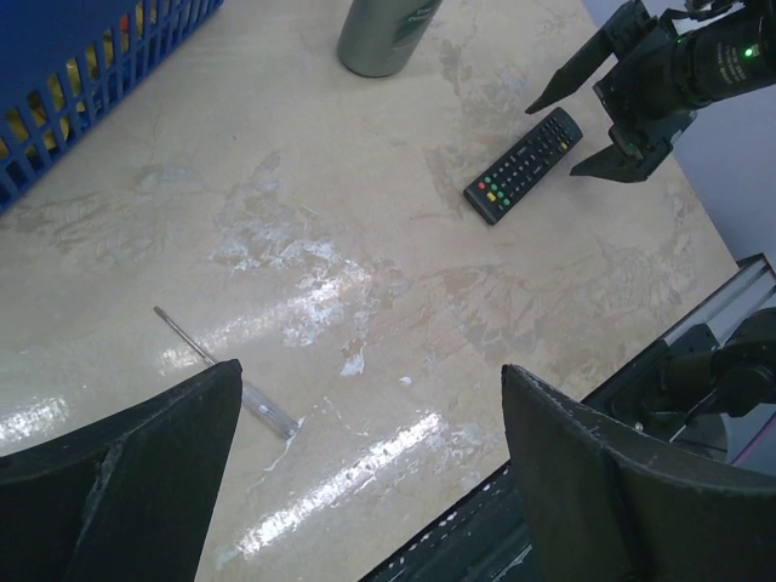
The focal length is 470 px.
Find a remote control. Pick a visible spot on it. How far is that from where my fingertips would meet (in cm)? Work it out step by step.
Where the fingertips would meet: pixel (369, 373), depth ≈ 14.8 cm
Remote control: pixel (511, 178), depth ≈ 48.9 cm
Forward = object depth − fingertip depth = 48.9 − 14.8 = 34.1 cm
Right of the fingertips ≈ 12.8 cm
Down from the fingertips ≈ -14.5 cm
Straight-line distance = √(forward² + right² + down²) = √(34.1² + 12.8² + (-14.5)²) = 39.2 cm
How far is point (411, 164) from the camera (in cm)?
46.8
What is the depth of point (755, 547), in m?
0.050
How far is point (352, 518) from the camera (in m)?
0.354
